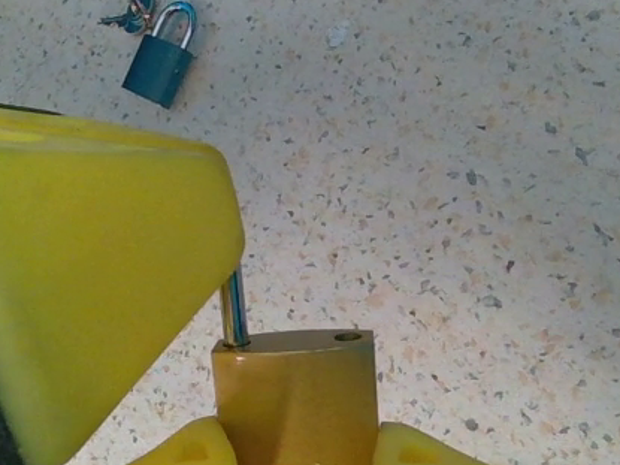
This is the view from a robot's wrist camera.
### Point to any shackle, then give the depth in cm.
(235, 311), 8.7 centimetres

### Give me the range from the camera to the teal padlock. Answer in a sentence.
Looking through the camera, the teal padlock is about 23.3 centimetres away.

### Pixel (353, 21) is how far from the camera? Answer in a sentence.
The camera sees pixel (353, 21) at a depth of 20.8 centimetres.

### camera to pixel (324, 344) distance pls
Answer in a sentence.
The camera is separated from pixel (324, 344) by 8.6 centimetres.

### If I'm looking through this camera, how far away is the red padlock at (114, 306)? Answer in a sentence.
I can't tell, because I don't see any red padlock.

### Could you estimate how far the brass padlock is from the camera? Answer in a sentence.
The distance between the lens and the brass padlock is 8.3 centimetres.

